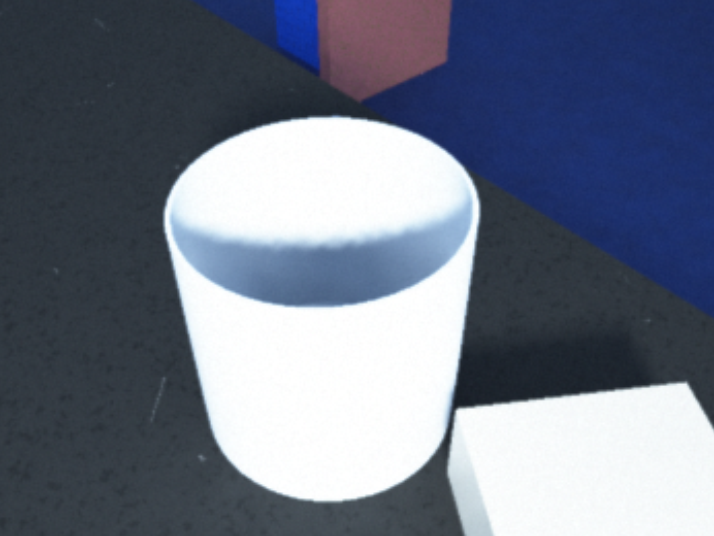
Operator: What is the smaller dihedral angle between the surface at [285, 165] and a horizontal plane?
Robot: about 90°
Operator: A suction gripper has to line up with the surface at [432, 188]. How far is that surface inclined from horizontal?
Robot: about 90°
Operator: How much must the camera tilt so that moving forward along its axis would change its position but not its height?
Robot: about 42°
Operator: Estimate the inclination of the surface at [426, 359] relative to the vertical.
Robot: about 0°
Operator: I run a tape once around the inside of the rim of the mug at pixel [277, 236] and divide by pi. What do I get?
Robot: about 91 mm
